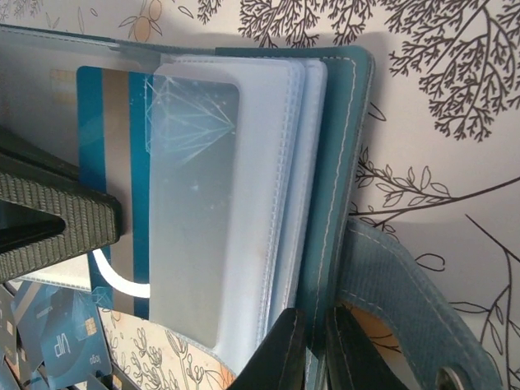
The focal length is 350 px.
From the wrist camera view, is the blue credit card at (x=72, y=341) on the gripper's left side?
yep
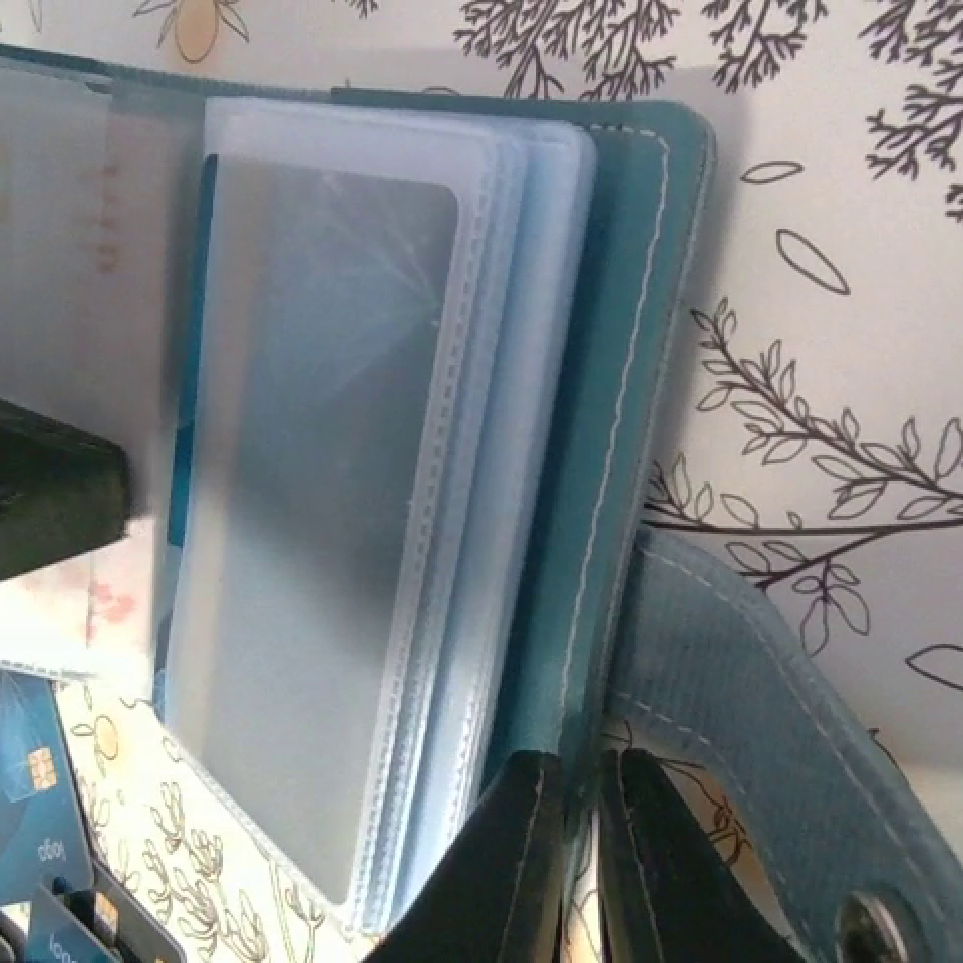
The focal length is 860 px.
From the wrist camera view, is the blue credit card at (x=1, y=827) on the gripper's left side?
yep
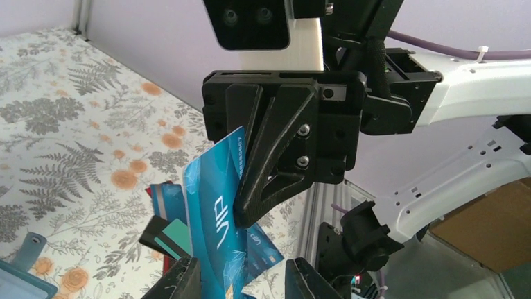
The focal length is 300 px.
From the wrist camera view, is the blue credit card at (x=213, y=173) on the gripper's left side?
yep
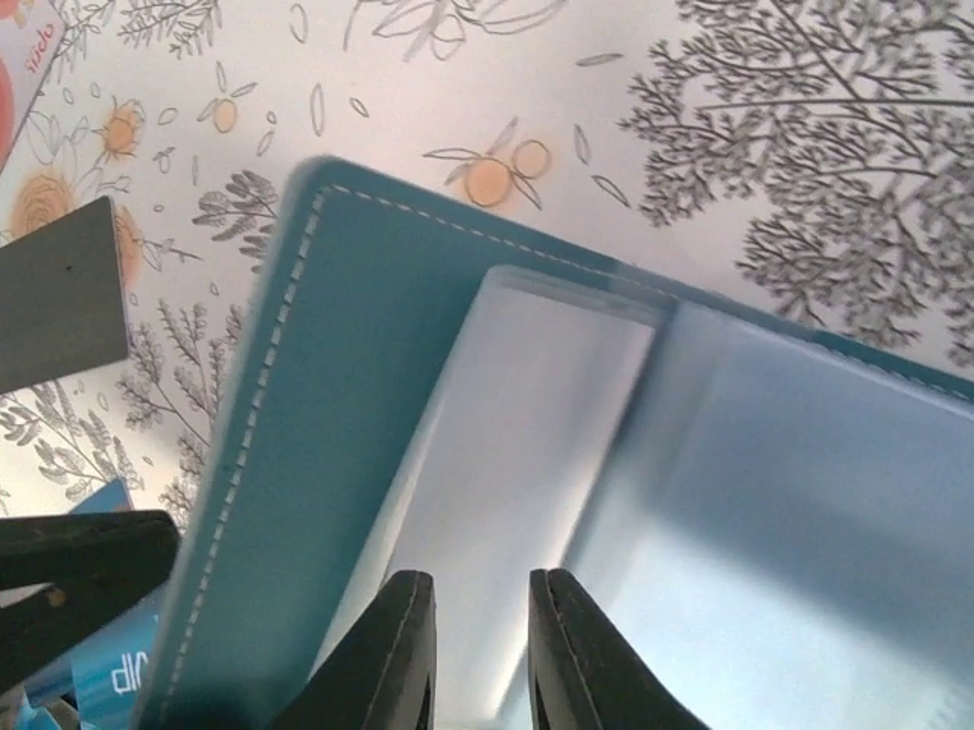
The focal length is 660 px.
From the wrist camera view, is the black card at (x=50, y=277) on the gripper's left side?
yep
